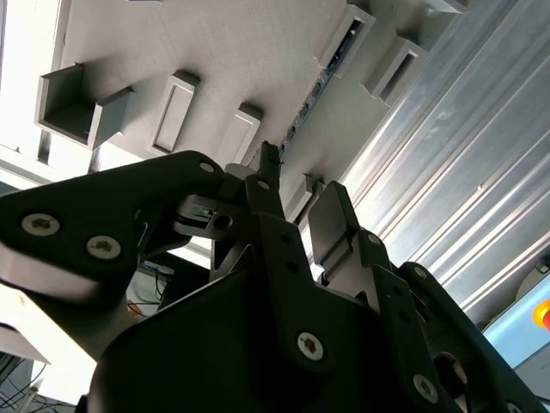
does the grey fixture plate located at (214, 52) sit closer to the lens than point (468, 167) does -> Yes
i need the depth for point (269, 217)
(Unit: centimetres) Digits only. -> 9.7
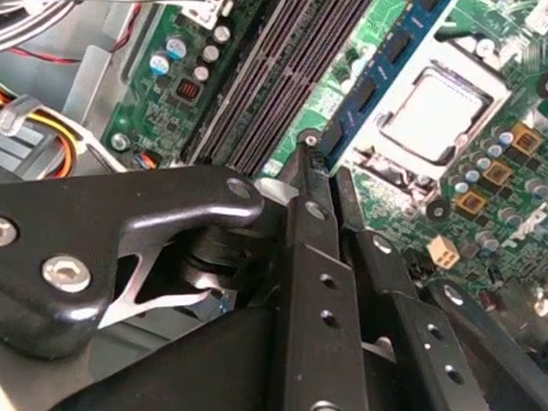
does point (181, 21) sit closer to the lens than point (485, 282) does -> Yes
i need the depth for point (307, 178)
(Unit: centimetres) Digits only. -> 14.6
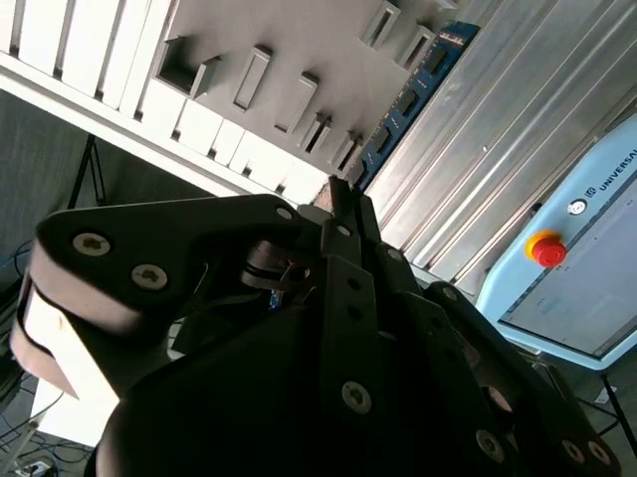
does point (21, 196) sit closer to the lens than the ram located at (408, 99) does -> No
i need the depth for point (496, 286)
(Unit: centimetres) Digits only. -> 43.0
